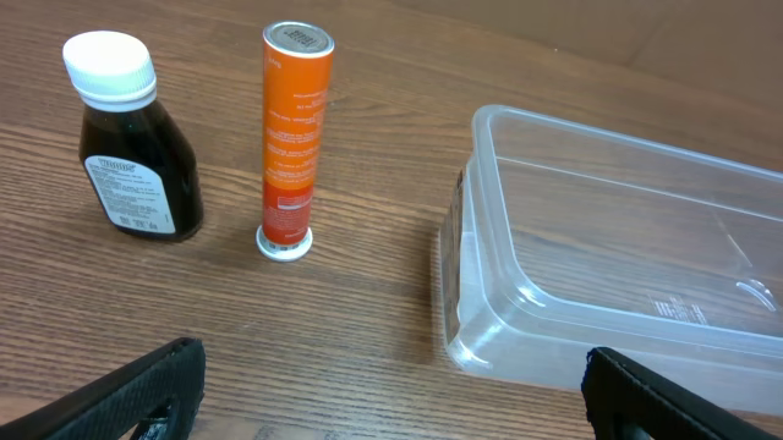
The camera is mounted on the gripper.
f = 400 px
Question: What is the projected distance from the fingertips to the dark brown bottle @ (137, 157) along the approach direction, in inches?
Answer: 4.2 in

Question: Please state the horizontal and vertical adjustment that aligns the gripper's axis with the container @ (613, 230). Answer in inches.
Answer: Right 6.8 in, then down 2.8 in

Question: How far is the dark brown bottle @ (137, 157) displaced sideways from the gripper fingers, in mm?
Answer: Left 118 mm

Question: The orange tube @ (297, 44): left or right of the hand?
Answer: Left

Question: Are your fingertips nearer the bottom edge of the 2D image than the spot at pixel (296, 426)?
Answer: No

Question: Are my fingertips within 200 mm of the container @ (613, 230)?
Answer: No

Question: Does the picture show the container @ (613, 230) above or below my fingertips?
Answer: Above

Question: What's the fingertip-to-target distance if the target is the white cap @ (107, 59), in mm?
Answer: 162 mm

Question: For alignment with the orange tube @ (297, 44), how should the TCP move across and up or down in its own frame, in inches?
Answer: Left 1.4 in, then up 2.6 in

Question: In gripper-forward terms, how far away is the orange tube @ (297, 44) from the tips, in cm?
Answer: 9.4 cm

